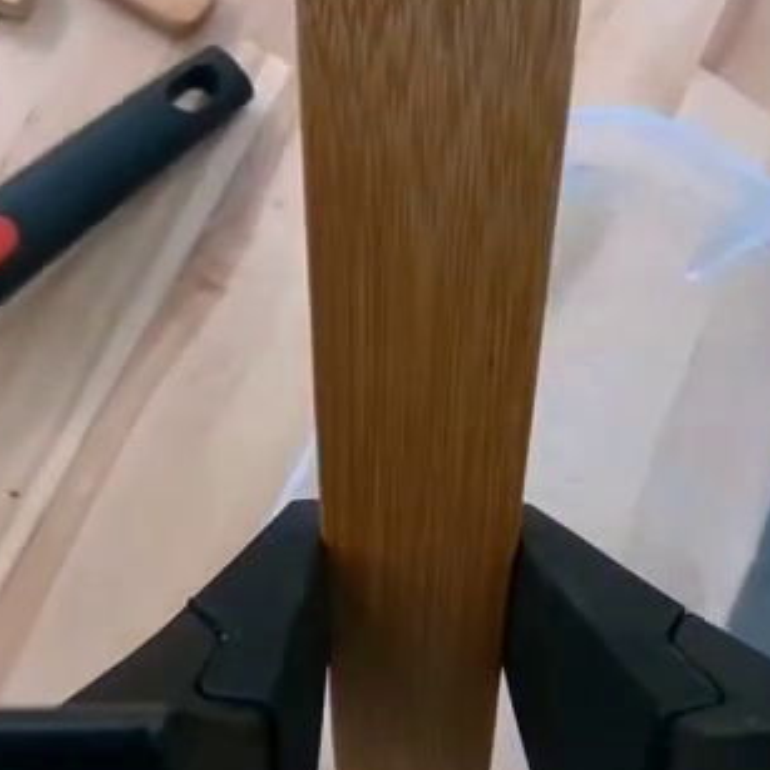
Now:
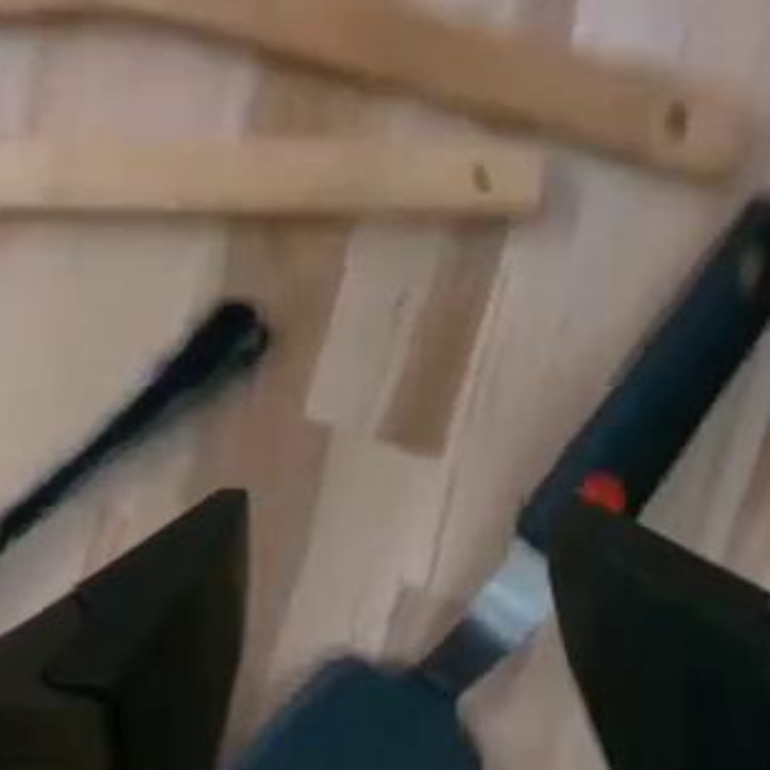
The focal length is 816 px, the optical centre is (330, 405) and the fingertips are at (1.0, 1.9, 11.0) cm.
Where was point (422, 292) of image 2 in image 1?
out of view
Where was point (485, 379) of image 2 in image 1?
out of view
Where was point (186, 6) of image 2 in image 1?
out of view
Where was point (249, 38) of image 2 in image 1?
out of view
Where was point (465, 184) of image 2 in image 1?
out of view
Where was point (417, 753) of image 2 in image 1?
out of view
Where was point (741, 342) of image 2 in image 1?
[168, 150]
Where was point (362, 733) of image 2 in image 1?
out of view
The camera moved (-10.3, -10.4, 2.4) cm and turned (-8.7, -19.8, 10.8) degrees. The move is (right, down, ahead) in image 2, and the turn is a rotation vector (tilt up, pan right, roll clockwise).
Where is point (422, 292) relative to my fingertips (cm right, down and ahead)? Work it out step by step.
Same point in image 1: out of view, so can't triangulate
Estimated depth ≈ 26.6 cm
Right of the camera = (x − centre x) × depth / focal length = (422 − 330) × 26.6 / 816 = 3.0 cm
Down from the camera = (y − centre y) × depth / focal length = (292 − 405) × 26.6 / 816 = -3.7 cm
Offset = (right, down, depth) − fingertips = (3.0, -3.7, 26.6) − (1.0, 1.9, 11.0) = (2.0, -5.6, 15.6) cm
Between the fingers? no
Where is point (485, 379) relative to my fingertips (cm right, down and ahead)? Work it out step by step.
Same point in image 1: out of view, so can't triangulate
Estimated depth ≈ 26.6 cm
Right of the camera = (x − centre x) × depth / focal length = (485 − 330) × 26.6 / 816 = 5.1 cm
Down from the camera = (y − centre y) × depth / focal length = (379 − 405) × 26.6 / 816 = -0.8 cm
Offset = (right, down, depth) − fingertips = (5.1, -0.8, 26.6) − (1.0, 1.9, 11.0) = (4.1, -2.7, 15.6) cm
Between the fingers? no
